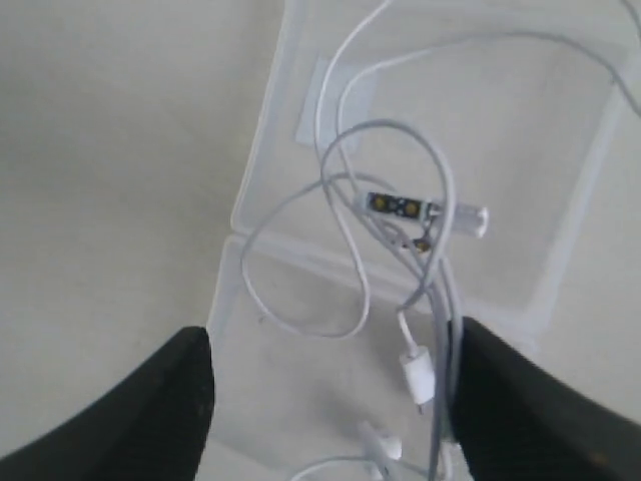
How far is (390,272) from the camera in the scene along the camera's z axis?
0.177 metres

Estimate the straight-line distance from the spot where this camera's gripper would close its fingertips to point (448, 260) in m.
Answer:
0.069

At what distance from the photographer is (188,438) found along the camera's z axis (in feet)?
0.334

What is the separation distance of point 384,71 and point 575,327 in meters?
0.106

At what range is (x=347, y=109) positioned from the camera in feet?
0.590

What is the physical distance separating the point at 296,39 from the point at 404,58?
0.041m

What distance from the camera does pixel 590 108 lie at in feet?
0.508

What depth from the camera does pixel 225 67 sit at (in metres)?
0.197

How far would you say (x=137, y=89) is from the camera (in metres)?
0.212

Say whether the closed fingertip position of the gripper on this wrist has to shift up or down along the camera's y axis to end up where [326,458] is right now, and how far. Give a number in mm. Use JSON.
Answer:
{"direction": "down", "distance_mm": 57}

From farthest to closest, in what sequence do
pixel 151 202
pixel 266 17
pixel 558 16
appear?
pixel 151 202
pixel 266 17
pixel 558 16

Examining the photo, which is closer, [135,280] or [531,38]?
[531,38]

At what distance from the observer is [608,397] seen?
0.517 ft

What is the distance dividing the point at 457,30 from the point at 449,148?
0.130 feet

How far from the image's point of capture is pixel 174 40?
8.04 inches

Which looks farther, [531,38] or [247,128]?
[247,128]

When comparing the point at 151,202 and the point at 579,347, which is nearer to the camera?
the point at 579,347

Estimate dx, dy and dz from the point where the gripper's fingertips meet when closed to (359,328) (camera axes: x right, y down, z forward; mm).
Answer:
(13, 5, 60)

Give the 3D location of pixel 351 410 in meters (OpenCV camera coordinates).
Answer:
(0.012, 0.071, 0.186)

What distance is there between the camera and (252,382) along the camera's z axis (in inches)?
7.87

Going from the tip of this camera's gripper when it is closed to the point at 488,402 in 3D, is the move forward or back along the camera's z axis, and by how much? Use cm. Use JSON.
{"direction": "back", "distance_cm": 2.7}

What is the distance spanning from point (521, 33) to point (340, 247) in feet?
0.307

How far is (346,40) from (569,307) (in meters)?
0.118

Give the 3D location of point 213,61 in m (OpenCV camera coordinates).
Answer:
(-0.042, -0.064, 0.198)

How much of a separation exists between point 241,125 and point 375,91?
0.179 ft

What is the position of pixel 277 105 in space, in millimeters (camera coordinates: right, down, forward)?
(-16, -44, 189)

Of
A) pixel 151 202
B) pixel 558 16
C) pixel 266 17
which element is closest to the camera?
pixel 558 16
